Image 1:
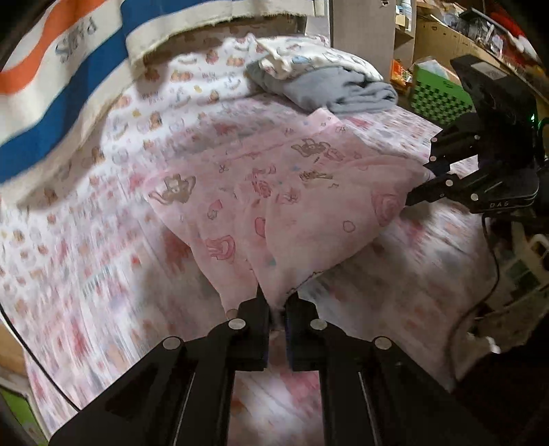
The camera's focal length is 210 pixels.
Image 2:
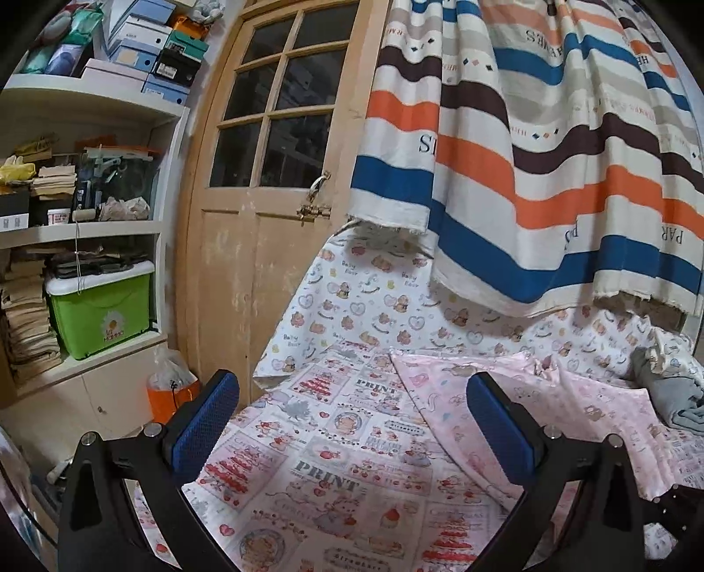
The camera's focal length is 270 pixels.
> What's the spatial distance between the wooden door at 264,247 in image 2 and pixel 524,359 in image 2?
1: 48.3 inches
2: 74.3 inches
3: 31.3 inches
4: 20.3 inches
3
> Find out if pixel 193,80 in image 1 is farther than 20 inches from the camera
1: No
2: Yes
1
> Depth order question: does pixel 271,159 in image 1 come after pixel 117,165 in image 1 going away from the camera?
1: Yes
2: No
2
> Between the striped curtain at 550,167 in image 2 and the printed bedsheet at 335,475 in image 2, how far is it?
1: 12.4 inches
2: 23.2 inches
2
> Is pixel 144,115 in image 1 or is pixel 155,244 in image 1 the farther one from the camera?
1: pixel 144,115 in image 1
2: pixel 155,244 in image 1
1
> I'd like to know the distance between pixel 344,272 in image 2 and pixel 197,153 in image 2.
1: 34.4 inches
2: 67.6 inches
1
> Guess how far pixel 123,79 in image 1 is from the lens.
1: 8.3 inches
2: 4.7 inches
1
